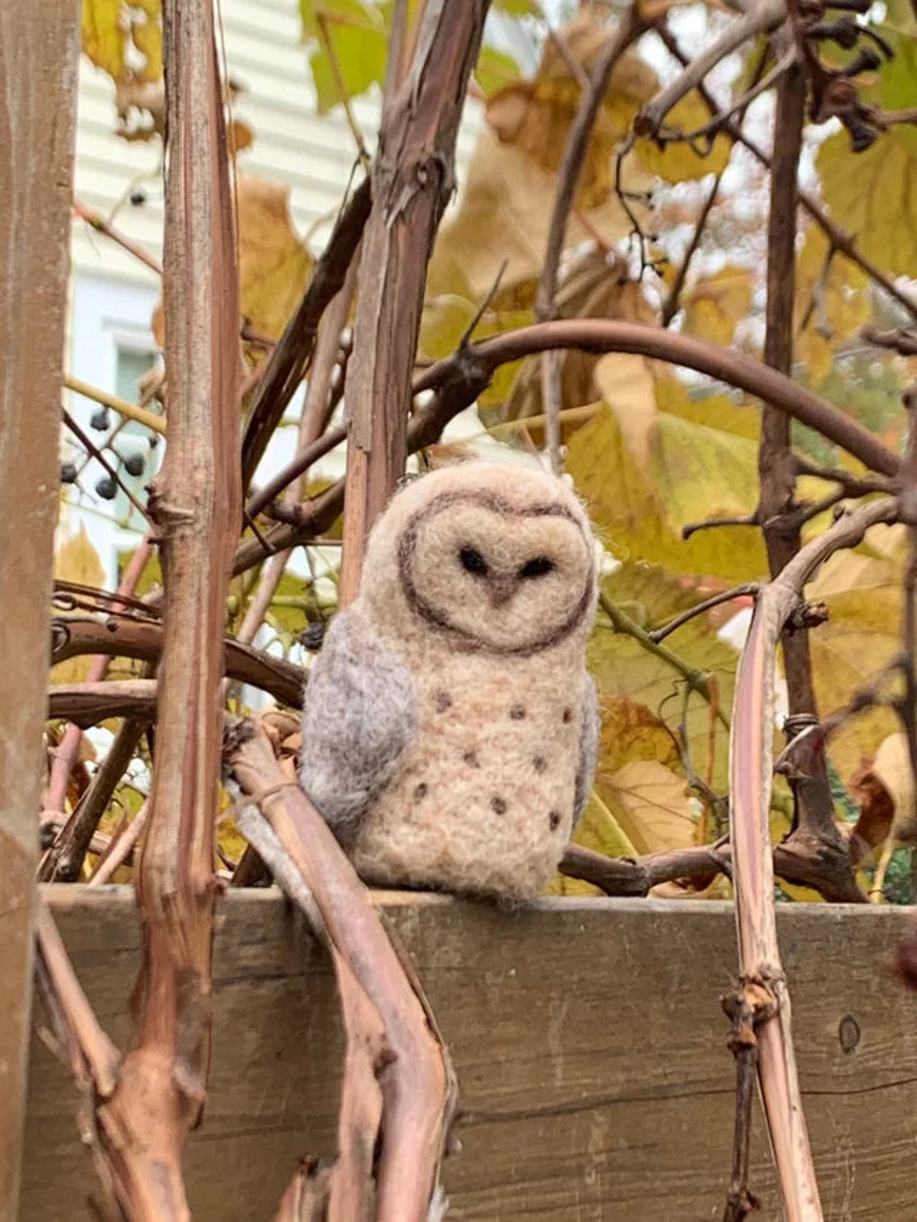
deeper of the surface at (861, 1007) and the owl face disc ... surface at (861, 1007)
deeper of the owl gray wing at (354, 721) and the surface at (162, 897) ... owl gray wing at (354, 721)
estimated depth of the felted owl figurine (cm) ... 44.7
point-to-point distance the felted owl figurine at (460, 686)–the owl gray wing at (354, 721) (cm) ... 2.4
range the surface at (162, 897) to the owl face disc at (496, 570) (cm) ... 10.9
